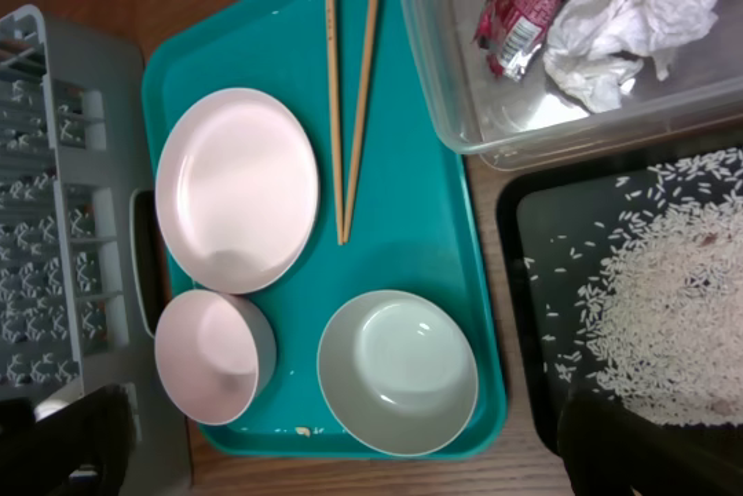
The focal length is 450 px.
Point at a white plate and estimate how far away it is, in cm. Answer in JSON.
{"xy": [235, 181], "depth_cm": 42.6}
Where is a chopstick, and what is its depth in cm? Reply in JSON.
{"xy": [368, 36], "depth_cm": 35.6}
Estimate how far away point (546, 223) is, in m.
0.31
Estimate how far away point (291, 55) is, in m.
0.40
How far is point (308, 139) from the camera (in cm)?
37.2
